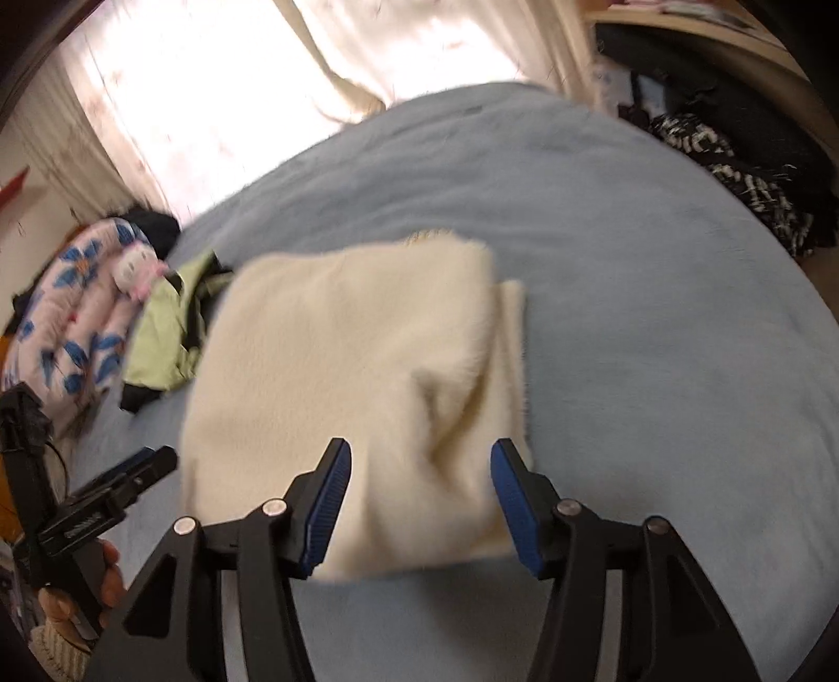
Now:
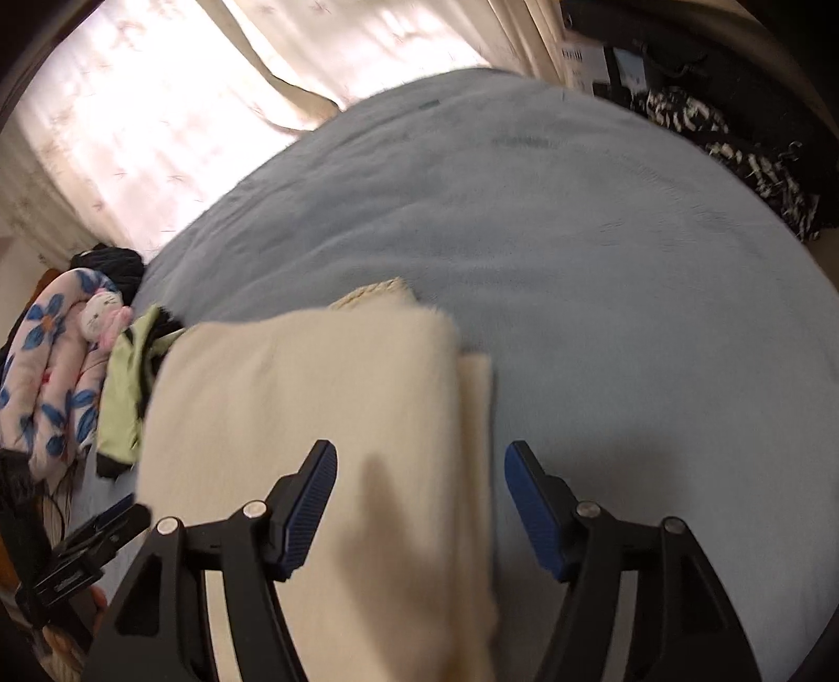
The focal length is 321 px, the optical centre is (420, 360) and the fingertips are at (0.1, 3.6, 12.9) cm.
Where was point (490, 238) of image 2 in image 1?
[522, 215]
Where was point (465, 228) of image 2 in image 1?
[502, 205]
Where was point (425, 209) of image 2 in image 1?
[468, 191]
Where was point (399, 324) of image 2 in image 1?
[453, 251]
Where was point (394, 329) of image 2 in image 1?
[448, 254]
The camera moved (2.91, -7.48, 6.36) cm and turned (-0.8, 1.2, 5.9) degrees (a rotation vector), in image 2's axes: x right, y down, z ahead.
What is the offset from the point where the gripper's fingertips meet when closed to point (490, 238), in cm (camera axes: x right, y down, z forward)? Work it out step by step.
Match in image 1: (522, 215)
Lens distortion: too large to triangulate
Depth: about 25.1 cm
Right of the camera: about 5.9 cm
Down from the camera: about -10.2 cm
From the fingertips = (right, down, depth) - fingertips = (5.9, -10.2, 25.1) - (0.1, 3.6, 12.9) = (5.8, -13.8, 12.2) cm
Between the fingers? no
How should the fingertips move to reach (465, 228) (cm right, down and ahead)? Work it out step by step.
Match in image 1: (502, 205)
Lens distortion: too large to triangulate
Depth: about 26.9 cm
Right of the camera: about 4.1 cm
Down from the camera: about -11.8 cm
From the fingertips = (right, down, depth) - fingertips = (4.1, -11.8, 26.9) - (0.1, 3.6, 12.9) = (4.0, -15.4, 14.0) cm
Between the fingers? no
